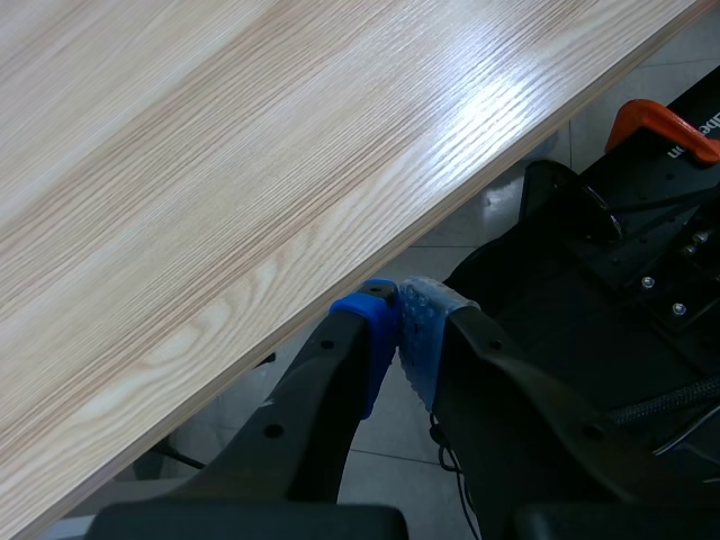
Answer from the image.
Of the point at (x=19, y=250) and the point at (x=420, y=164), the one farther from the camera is the point at (x=19, y=250).
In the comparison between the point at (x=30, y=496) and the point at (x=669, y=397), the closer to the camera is the point at (x=30, y=496).
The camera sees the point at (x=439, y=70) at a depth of 23.7 cm.
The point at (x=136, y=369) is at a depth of 23.1 cm.
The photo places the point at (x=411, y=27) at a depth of 25.4 cm.
